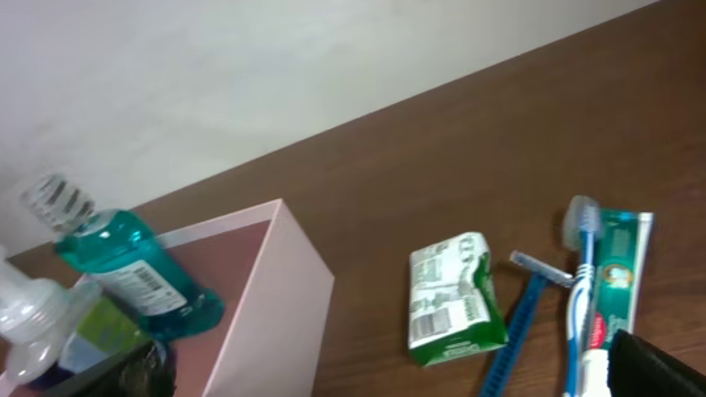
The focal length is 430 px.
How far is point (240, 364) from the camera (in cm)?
23.0
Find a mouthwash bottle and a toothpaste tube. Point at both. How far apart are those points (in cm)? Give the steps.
Mouthwash bottle: pixel (106, 245), depth ≈ 31.6 cm
Toothpaste tube: pixel (623, 245), depth ≈ 26.6 cm
Offset in the image plane ≈ 35.5 cm
Depth offset = 31.6 - 26.6 = 5.0 cm
Distance = √(offset in the image plane² + depth offset²) = √(35.5² + 5.0²) = 35.9 cm
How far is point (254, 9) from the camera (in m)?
0.544
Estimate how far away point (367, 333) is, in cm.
31.2
